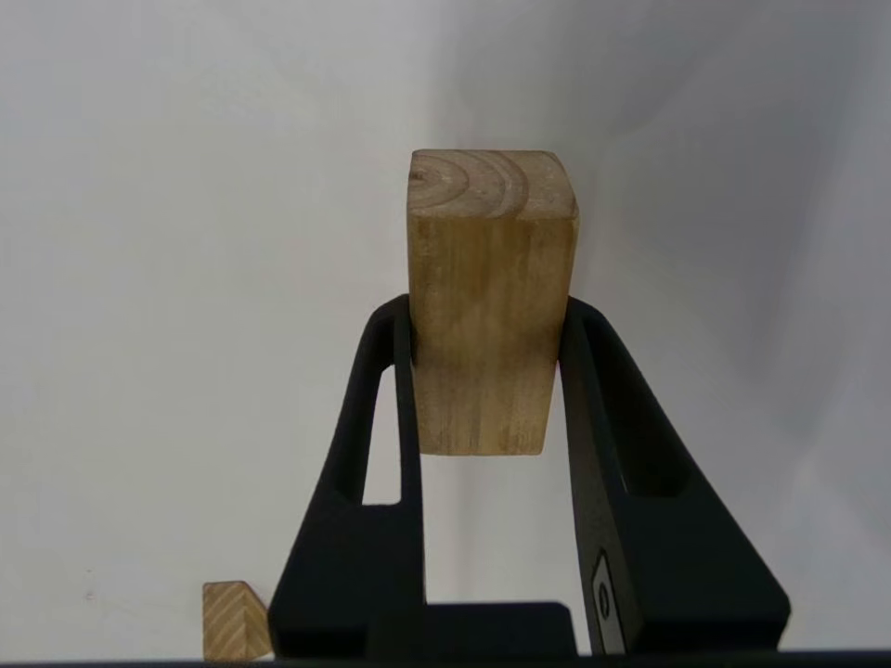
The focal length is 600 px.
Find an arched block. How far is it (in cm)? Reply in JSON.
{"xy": [488, 241], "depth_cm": 10.2}
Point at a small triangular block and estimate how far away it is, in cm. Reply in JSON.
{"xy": [235, 619], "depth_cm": 27.5}
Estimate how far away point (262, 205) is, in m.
0.167
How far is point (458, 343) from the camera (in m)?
0.114
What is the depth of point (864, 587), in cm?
20.3
